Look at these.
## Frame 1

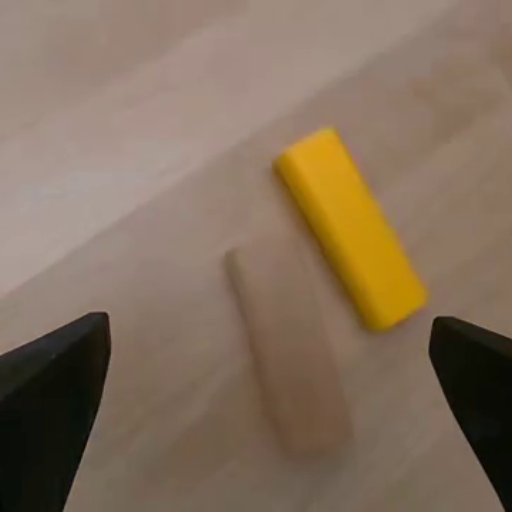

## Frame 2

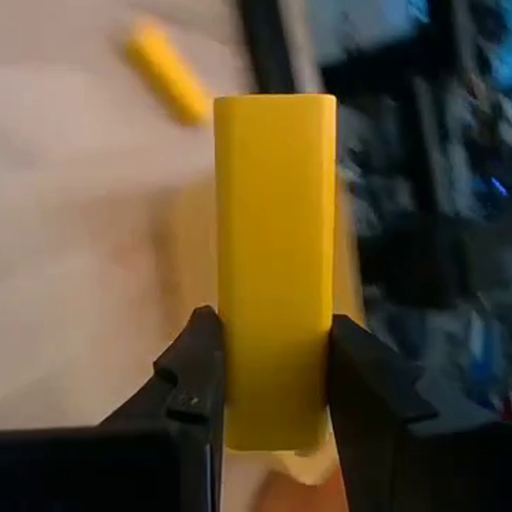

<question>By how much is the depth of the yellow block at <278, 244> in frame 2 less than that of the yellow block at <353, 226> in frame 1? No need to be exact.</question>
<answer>3 in.</answer>
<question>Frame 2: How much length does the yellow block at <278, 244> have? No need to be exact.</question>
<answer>3 in.</answer>
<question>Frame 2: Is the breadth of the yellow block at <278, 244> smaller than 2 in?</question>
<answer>Yes.</answer>
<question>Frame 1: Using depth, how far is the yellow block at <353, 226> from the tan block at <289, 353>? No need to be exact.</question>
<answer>2 in.</answer>
